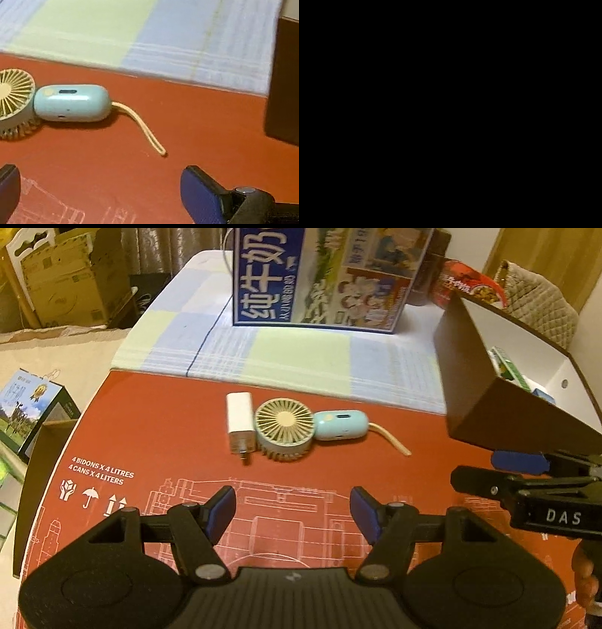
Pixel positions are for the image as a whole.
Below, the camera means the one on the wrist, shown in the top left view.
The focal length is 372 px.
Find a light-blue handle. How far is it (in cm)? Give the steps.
Location: (71, 103)
Edge pixels: (33, 103), (111, 103)
Apparent size = 111 - 33 = 78 px
True size ≈ 6.9 cm
Distance from the camera = focal length × true size / apparent size = 372 × 6.9 / 78 = 32.9 cm
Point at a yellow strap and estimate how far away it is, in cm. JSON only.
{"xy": [145, 130], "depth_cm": 29.7}
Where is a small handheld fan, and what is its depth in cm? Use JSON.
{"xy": [3, 104], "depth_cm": 32.2}
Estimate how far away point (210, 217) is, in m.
0.100
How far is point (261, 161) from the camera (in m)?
0.260
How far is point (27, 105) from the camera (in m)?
0.318
